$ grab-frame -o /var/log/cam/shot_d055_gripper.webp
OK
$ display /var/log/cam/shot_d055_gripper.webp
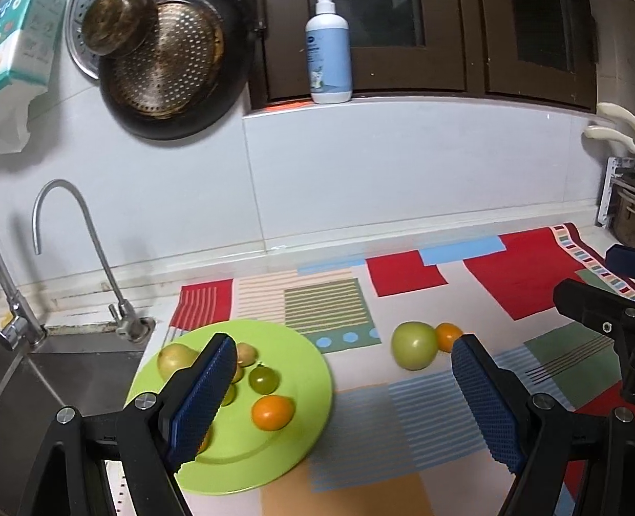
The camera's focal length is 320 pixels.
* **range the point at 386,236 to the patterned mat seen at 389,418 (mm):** 294
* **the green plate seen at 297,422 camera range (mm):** 252
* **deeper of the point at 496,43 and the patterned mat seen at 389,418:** point at 496,43
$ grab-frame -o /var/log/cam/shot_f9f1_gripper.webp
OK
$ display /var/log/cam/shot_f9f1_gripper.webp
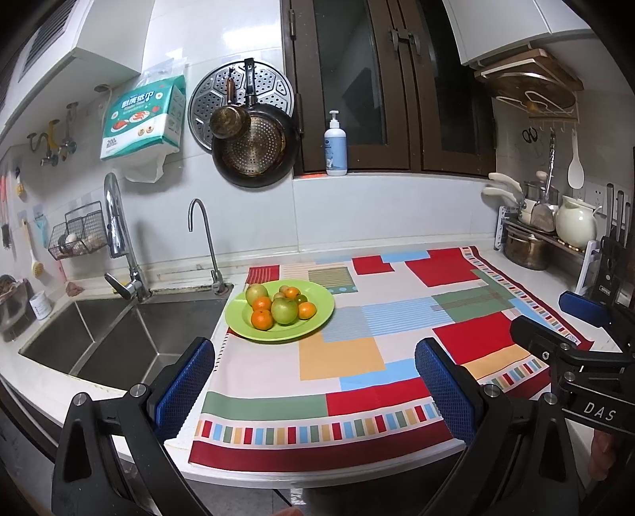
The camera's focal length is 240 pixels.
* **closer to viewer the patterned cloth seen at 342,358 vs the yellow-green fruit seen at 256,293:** patterned cloth
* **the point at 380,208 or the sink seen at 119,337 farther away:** point at 380,208
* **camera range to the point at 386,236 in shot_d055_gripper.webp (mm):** 485
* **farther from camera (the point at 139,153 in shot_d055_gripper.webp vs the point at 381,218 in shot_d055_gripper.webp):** point at 381,218 in shot_d055_gripper.webp
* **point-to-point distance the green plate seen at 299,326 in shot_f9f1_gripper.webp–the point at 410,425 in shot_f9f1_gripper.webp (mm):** 257
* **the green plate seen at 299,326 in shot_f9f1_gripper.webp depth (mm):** 432
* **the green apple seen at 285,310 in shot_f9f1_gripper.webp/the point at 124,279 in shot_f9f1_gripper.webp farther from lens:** point at 124,279 in shot_f9f1_gripper.webp
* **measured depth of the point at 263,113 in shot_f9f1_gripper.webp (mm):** 505
